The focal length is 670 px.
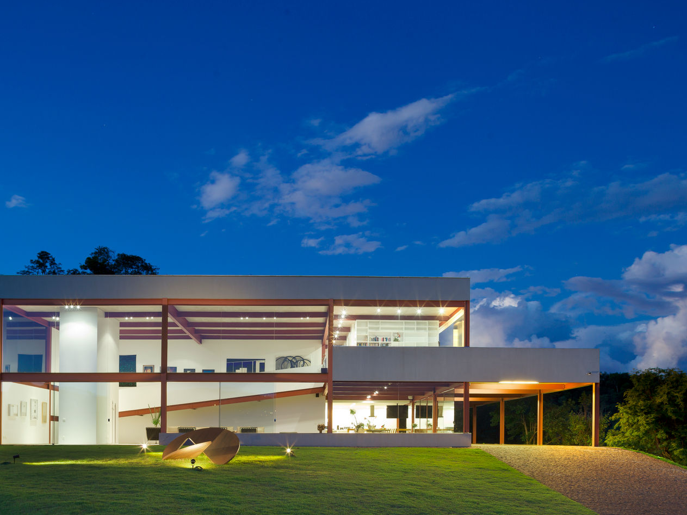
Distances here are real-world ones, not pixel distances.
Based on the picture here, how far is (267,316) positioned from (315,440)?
5.28 metres

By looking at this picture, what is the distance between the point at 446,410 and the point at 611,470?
7.00 metres

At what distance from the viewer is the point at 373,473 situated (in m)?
17.2

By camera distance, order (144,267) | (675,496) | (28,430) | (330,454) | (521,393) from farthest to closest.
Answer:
(144,267) → (521,393) → (28,430) → (330,454) → (675,496)

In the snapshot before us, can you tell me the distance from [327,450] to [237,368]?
5360 mm

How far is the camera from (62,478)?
15.2m

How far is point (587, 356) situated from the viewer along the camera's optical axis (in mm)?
25394

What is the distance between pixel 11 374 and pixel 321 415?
38.3 ft

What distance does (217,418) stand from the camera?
24.9 m

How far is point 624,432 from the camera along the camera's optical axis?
97.3ft

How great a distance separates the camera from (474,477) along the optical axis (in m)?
17.2

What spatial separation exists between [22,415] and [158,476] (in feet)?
40.0

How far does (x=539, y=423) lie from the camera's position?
29.3 meters

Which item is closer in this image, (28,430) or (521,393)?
(28,430)

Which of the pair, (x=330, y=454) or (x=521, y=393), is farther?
(x=521, y=393)

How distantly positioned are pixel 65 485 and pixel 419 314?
49.5 ft

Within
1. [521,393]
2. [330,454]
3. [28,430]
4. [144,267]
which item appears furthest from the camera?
[144,267]

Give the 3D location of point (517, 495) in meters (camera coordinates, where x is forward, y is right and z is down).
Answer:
(15.28, 3.98, 5.44)

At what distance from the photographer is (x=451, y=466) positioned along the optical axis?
18.9 metres

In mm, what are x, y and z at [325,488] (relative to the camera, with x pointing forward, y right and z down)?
(14828, -412, 5151)

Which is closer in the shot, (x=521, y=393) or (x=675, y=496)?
(x=675, y=496)

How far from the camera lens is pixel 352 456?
20.4 metres

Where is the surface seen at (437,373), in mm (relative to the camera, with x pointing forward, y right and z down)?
(24882, 3495, 4316)
